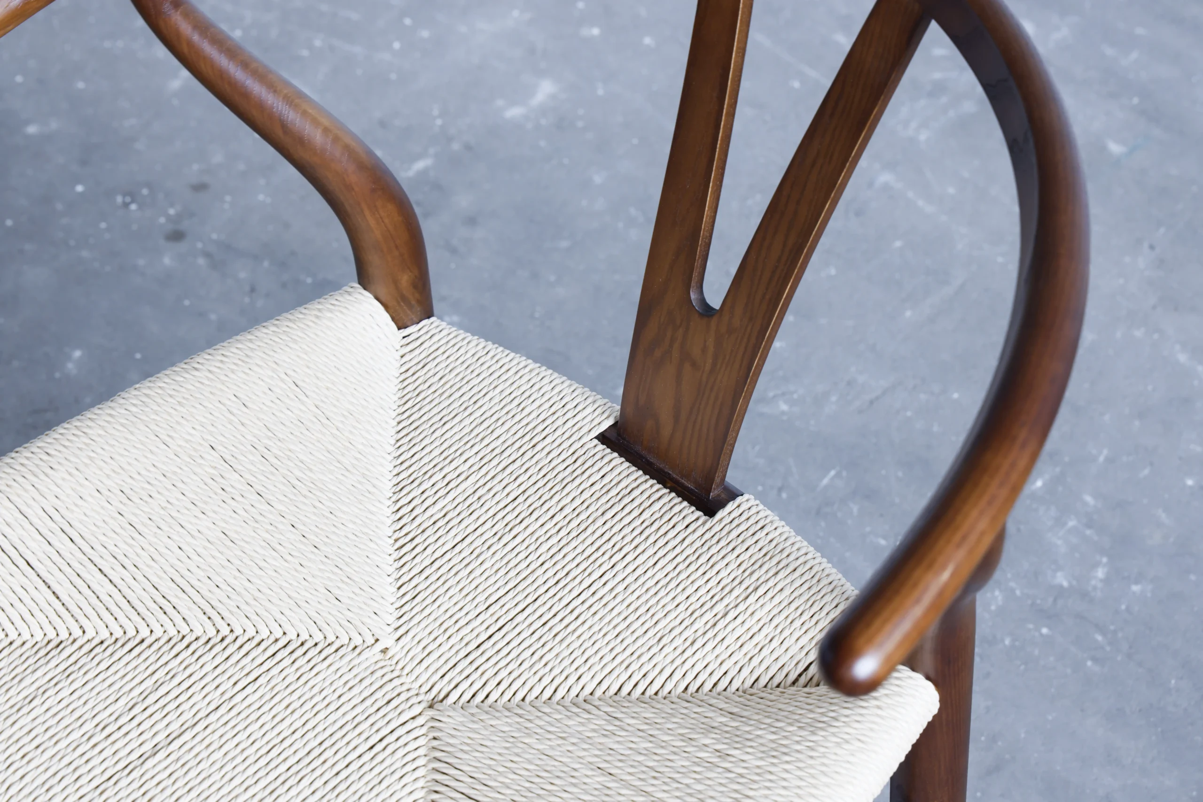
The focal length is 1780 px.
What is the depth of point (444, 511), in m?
1.080
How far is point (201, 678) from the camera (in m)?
0.994
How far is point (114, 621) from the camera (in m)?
1.013
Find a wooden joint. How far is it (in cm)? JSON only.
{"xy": [668, 477], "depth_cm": 109.1}
